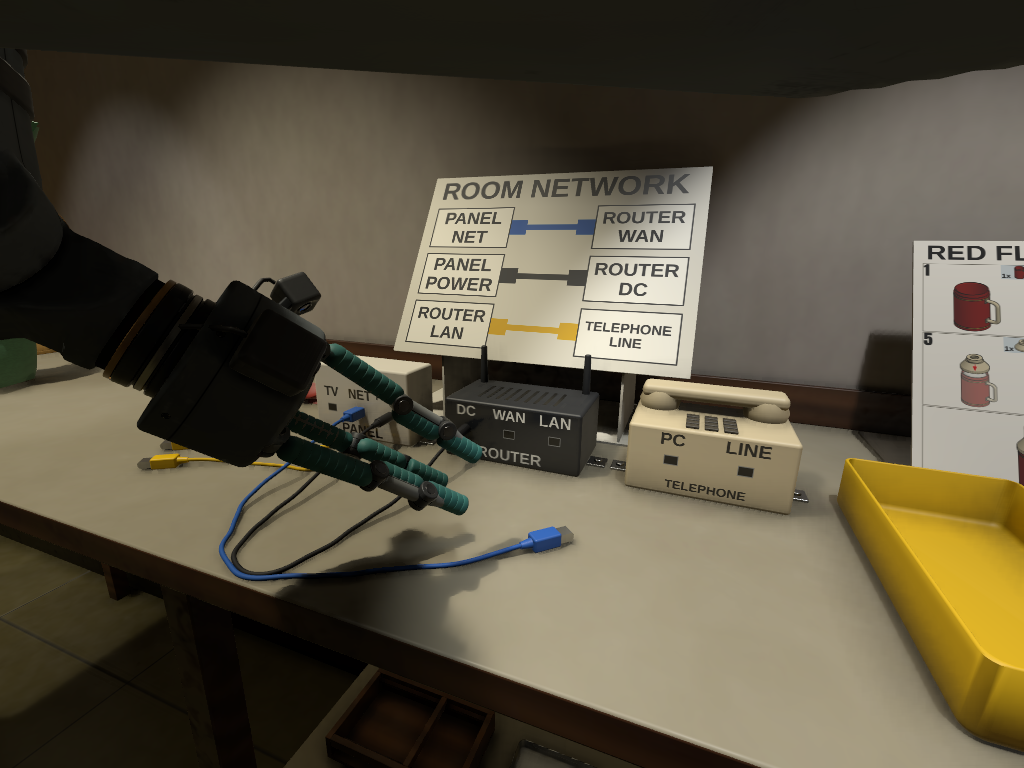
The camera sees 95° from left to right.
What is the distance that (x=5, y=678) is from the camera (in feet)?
4.03

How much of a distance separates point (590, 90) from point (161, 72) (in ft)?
3.10

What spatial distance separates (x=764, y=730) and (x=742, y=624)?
7.9 cm

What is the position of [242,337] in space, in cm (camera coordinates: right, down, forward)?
(-14.3, -2.5, 25.1)

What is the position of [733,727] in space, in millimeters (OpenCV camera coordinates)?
(119, 184, 253)

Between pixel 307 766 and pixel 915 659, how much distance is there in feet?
2.25

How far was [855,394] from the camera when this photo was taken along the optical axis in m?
0.68

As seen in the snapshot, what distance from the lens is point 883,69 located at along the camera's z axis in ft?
0.24

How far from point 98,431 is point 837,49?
853 mm

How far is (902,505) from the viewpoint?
1.535 feet

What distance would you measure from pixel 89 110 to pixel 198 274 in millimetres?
466

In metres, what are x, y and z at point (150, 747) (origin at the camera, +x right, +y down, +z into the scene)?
(-0.814, 0.818, 1.064)

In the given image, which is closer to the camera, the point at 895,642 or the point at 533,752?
the point at 895,642

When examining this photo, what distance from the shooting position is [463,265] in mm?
715

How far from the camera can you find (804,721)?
0.844 feet

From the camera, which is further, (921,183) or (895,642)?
(921,183)

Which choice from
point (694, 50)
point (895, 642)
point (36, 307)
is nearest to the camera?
point (694, 50)

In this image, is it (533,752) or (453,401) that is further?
(533,752)

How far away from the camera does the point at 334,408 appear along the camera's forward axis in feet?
2.09

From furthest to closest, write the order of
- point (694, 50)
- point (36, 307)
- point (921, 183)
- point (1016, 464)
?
point (921, 183) → point (1016, 464) → point (36, 307) → point (694, 50)

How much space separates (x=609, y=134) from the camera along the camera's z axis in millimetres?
727

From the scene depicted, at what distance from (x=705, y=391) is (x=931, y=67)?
474mm

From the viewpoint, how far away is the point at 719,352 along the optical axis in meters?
0.75
